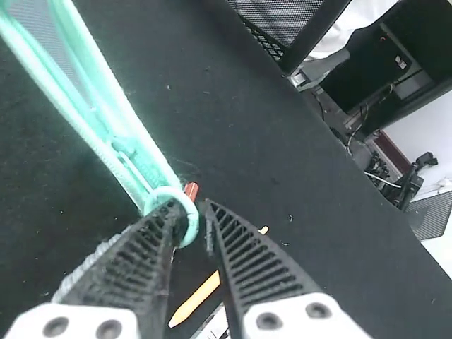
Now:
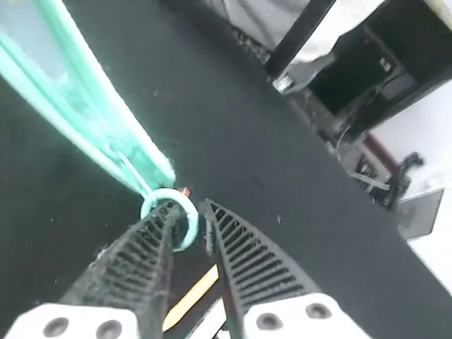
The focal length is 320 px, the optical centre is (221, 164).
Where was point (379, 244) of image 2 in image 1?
[391, 245]
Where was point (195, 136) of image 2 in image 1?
[206, 133]
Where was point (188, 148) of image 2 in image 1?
[199, 145]
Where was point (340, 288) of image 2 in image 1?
[351, 288]
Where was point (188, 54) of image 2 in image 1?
[200, 50]
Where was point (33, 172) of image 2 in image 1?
[47, 167]
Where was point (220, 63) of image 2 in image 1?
[232, 60]
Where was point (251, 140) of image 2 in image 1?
[262, 137]
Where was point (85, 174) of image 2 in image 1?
[97, 170]
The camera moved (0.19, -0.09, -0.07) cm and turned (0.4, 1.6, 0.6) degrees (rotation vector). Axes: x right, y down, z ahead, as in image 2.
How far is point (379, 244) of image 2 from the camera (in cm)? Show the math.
Same point in image 1: (391, 245)
Lens distortion: small
Corrected for the turn = (391, 245) rotated by (-0.4, -1.6, -0.6) degrees = (381, 244)
Shift in x = 381 - 379 = 2 px, too small to triangulate
Estimated depth ≈ 43.7 cm
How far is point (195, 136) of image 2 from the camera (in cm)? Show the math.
Same point in image 1: (206, 133)
Lens distortion: small
Corrected for the turn = (206, 133) rotated by (-0.4, -1.6, -0.6) degrees = (197, 135)
Shift in x = 197 - 195 = 2 px, too small to triangulate
Estimated depth ≈ 39.4 cm
